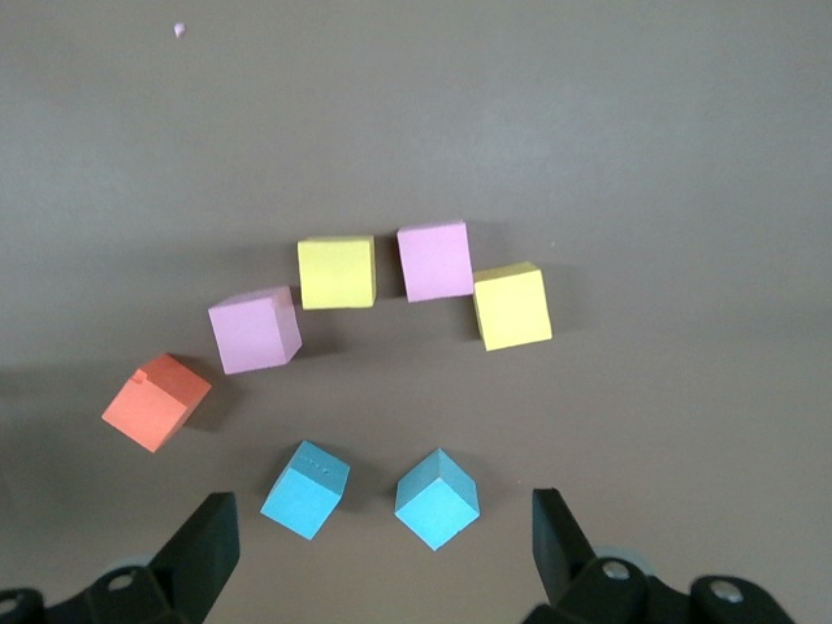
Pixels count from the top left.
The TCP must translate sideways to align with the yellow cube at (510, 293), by 9 cm to the right.
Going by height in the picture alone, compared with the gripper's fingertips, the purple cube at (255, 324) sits higher.
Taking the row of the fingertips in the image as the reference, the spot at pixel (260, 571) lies below it.
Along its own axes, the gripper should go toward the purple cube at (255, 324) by 13 cm to the left and 2 cm up.
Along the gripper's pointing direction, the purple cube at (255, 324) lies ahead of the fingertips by 29 cm.
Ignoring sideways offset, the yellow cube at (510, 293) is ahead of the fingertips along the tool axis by 28 cm.
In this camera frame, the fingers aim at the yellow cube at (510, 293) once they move up.
